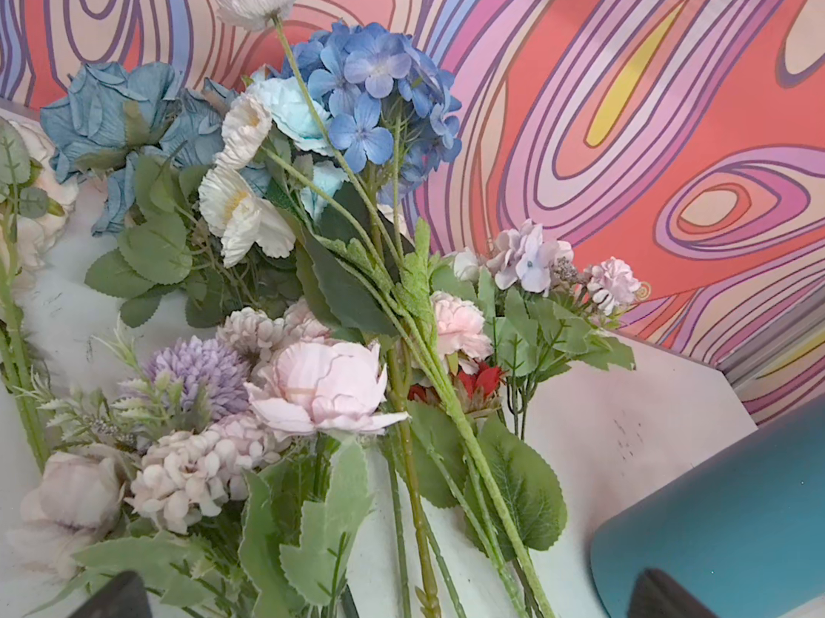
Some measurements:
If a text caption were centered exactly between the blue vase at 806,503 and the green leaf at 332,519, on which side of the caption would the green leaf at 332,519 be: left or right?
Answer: left
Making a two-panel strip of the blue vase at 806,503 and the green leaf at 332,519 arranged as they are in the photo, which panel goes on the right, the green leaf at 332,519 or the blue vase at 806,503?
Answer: the blue vase
